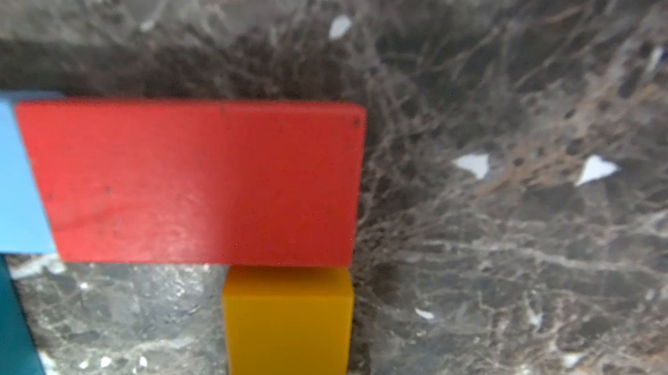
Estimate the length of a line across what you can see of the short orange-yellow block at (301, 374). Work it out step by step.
Actual size ≈ 2.8 cm
Edges: (228, 374), (345, 374)
Size in the image = 345 − 228 = 117 px
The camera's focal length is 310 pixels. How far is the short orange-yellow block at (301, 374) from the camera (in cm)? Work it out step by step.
Depth = focal length × actual size ÷ size in the image = 310 × 2.8 ÷ 117 = 7.4 cm
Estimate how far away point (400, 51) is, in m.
0.061
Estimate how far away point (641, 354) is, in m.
0.091
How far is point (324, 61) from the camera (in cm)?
6.1
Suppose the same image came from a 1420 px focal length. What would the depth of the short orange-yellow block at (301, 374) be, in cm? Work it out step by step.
Depth = focal length × actual size ÷ size in the image = 1420 × 2.8 ÷ 117 = 34.0 cm
